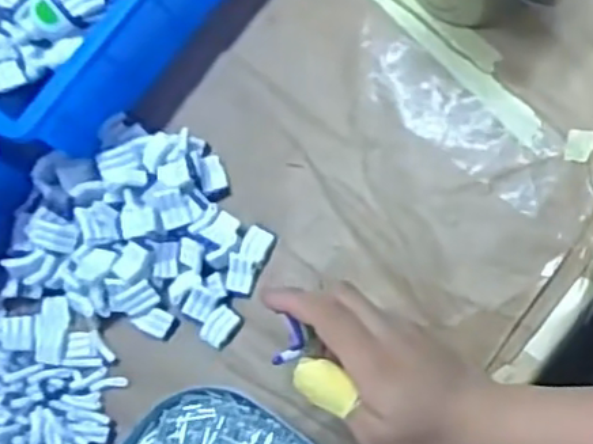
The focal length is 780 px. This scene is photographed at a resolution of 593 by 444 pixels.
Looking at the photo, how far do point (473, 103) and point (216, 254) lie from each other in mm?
192

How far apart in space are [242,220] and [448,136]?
0.144 m

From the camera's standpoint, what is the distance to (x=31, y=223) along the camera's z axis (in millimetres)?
550

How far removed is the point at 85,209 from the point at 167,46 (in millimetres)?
121

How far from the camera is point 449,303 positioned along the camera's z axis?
0.485 metres

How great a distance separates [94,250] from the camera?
547mm

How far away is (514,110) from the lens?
50.8 centimetres

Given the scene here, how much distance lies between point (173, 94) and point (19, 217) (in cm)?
12.5

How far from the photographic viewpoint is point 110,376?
543 mm

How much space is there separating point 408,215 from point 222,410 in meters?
0.167

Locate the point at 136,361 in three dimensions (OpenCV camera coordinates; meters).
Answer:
(-0.098, 0.093, 0.543)

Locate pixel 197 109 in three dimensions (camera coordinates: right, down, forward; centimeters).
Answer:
(-5.9, -7.2, 57.1)

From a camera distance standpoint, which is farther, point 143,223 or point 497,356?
point 143,223

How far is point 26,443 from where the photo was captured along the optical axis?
0.539 meters

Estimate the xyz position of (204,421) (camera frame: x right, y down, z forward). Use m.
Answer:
(-0.053, 0.122, 0.493)

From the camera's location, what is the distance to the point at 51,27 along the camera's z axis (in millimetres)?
571

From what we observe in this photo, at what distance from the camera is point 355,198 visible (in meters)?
0.519

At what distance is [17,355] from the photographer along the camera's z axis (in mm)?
549

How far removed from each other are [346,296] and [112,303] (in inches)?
6.70

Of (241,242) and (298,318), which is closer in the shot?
(298,318)
